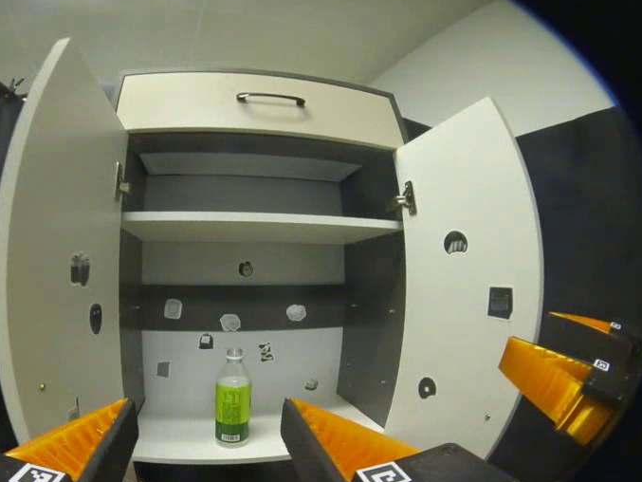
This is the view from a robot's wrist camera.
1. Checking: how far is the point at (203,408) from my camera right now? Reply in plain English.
Relative to the camera, the point at (203,408) sits at a depth of 54.2 centimetres.
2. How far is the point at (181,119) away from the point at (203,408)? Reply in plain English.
The segment joining the point at (181,119) and the point at (203,408) has a length of 66.2 centimetres.
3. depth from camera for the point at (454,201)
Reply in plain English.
The point at (454,201) lies at roughly 40.2 centimetres from the camera.
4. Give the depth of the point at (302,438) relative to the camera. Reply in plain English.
Measured from the camera, the point at (302,438) is 10.6 centimetres away.
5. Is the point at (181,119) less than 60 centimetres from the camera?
yes
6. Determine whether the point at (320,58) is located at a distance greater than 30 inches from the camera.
yes
